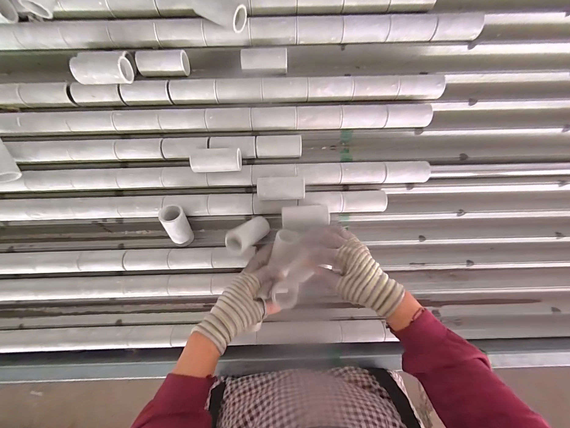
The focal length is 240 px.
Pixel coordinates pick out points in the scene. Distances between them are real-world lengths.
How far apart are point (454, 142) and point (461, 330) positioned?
0.38 m

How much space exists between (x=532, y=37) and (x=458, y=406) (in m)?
0.65

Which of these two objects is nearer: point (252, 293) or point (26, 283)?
point (252, 293)

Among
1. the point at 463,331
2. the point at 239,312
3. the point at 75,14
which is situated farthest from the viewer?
the point at 463,331

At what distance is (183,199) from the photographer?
17.58 inches

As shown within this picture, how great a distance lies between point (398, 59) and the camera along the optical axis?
463mm

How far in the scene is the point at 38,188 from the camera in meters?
0.44

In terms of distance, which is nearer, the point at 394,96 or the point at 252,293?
the point at 252,293

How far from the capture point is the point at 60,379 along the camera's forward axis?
451 millimetres

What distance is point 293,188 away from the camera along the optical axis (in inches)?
16.69

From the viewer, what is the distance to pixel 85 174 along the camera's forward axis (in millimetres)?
443

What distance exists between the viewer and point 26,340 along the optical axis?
0.47m

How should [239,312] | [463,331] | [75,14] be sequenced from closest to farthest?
[239,312]
[75,14]
[463,331]

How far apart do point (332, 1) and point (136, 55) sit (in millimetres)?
357

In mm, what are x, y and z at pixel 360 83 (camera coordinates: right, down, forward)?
(134, -231, 430)

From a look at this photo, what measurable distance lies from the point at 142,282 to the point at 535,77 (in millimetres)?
844

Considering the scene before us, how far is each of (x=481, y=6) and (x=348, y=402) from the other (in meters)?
0.72

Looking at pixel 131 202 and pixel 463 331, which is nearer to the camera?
pixel 131 202

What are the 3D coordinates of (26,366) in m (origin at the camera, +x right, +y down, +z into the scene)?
(-0.491, 0.290, 0.461)

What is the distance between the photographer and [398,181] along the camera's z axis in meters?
0.45

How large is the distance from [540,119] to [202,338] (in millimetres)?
826

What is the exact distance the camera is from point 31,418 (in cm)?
113.3

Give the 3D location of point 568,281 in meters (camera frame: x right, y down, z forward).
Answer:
(0.679, 0.161, 0.580)
